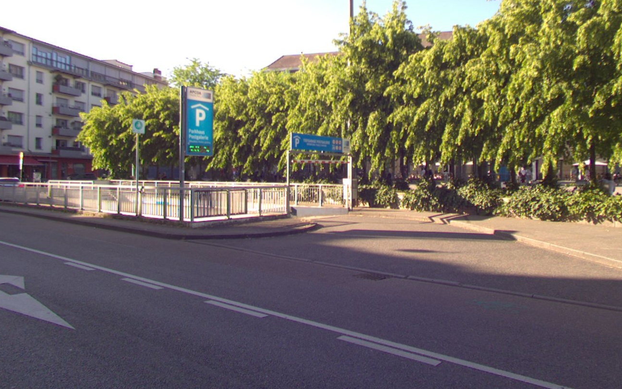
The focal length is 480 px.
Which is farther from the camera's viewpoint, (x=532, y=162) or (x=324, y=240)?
(x=532, y=162)

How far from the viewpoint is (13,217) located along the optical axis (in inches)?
716

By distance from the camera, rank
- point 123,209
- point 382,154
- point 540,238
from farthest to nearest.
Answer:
point 382,154 → point 123,209 → point 540,238

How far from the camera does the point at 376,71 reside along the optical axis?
19771 mm

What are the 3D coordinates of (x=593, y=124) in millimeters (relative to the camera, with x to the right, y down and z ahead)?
(7457, -1798, 12706)

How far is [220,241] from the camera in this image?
11.8m

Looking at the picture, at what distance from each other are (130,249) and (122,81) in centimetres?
7429

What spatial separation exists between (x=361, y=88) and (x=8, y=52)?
52838mm

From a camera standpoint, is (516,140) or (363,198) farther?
(363,198)

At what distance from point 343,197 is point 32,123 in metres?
53.7

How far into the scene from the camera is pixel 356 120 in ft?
66.7

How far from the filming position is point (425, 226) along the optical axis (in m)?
14.3

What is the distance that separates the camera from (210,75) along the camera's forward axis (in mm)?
52535

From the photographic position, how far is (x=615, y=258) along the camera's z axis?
8.68 meters

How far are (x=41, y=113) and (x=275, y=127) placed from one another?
48.8 meters

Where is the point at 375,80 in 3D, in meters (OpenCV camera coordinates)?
(2.64, -4.50, 19.31)

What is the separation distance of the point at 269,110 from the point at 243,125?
9.19 feet

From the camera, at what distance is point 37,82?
6139cm

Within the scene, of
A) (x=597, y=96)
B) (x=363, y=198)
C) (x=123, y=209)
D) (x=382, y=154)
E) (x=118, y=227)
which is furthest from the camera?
(x=363, y=198)

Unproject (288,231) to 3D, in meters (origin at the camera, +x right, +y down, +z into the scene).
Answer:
(-0.59, 0.94, 12.77)

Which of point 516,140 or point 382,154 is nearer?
point 516,140

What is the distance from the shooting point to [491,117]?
14982 millimetres

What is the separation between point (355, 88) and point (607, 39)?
30.4 ft
